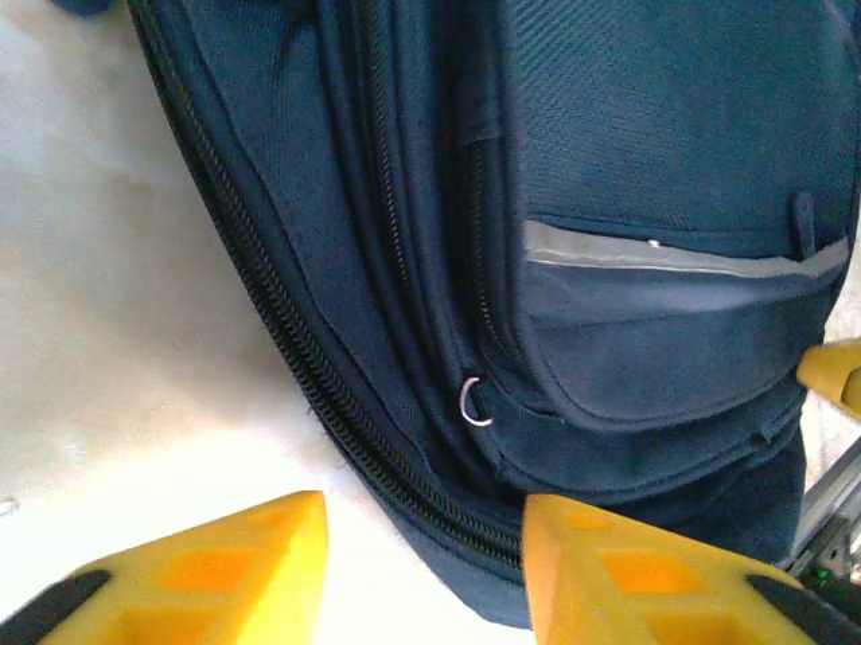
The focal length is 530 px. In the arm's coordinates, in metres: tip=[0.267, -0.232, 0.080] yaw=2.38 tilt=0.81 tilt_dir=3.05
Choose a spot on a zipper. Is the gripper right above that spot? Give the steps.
Zipper: pixel (347, 422)
Spot straight below the gripper: (275, 453)
Offset right in the image ~ 0.005 m
Offset up in the image ~ 0.012 m
Image right, in the arm's axes = (cos(yaw), sin(yaw)) = (cos(2.38), sin(2.38)) = (-0.724, 0.690)
Image up, in the arm's axes = (-sin(yaw), cos(yaw)) = (-0.690, -0.724)
Move = offset right * image right + offset up * image up = 0.005 * (-0.724, 0.690) + 0.012 * (-0.690, -0.724) = (-0.012, -0.005) m
New position = tip + move = (0.267, -0.232) + (-0.012, -0.005) = (0.255, -0.237) m
Length of the move = sqrt((-0.012)**2 + (-0.005)**2) = 0.013 m
Lined up (within 0.02 m)? 0.013 < 0.02, so yes
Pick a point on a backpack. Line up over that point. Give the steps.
Backpack: pixel (540, 235)
Spot straight below the gripper: (275, 453)
Offset right in the image ~ 0.042 m
Offset up in the image ~ 0.056 m
Image right, in the arm's axes = (cos(yaw), sin(yaw)) = (cos(2.38), sin(2.38)) = (-0.724, 0.690)
Image up, in the arm's axes = (-sin(yaw), cos(yaw)) = (-0.690, -0.724)
Move = offset right * image right + offset up * image up = 0.042 * (-0.724, 0.690) + 0.056 * (-0.690, -0.724) = (-0.069, -0.012) m
New position = tip + move = (0.267, -0.232) + (-0.069, -0.012) = (0.198, -0.244) m
Length of the move = sqrt((-0.069)**2 + (-0.012)**2) = 0.070 m
Lined up before the move (within 0.02 m)? 0.070 >= 0.02, so no
